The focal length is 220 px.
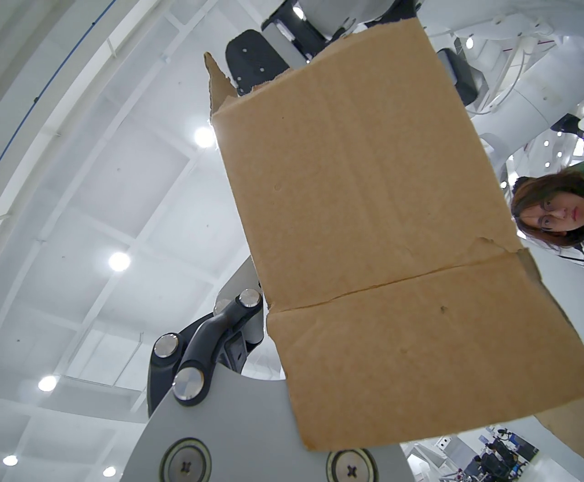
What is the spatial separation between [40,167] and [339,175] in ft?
16.932

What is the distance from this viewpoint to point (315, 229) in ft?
0.364

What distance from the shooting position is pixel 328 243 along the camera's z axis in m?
0.108

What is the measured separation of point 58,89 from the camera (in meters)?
3.069

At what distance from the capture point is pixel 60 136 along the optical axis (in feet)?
11.371

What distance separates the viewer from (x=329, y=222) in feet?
0.356

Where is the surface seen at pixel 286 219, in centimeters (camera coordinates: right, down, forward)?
(0.7, -1.1, 11.6)

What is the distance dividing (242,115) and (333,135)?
0.181 feet

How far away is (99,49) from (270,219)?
4944mm

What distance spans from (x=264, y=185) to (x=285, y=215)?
20mm

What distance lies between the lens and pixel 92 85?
3.456 m

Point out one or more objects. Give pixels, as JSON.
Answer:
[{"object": "carton panel", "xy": [365, 218]}]

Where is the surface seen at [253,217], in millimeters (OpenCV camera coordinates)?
(-11, -12, 122)

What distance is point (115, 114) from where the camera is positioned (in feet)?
12.617

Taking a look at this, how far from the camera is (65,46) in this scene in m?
3.011
